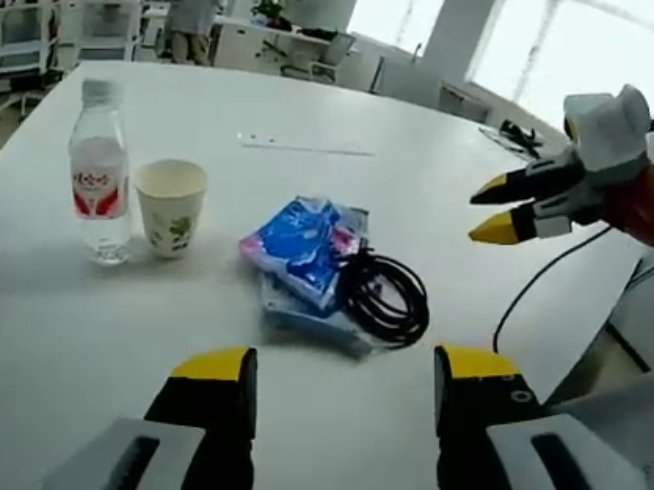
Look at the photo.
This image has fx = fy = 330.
From the camera, how far is the paper cup at (170, 204)? A rough figure will do.
That's 265 millimeters.
which of the spot at pixel (432, 102) and the spot at pixel (510, 98) does the camera see from farther away
Farther: the spot at pixel (510, 98)
The spot at pixel (323, 258) and the spot at pixel (270, 99): which one is nearer to the camera?
The nearer one is the spot at pixel (323, 258).
Estimate how far from the lens the spot at pixel (406, 343) is. A rough figure will do.
It's 320 millimeters away.
checking depth order, the spot at pixel (268, 206) or the spot at pixel (391, 319) nearer the camera?
The spot at pixel (391, 319) sits closer.
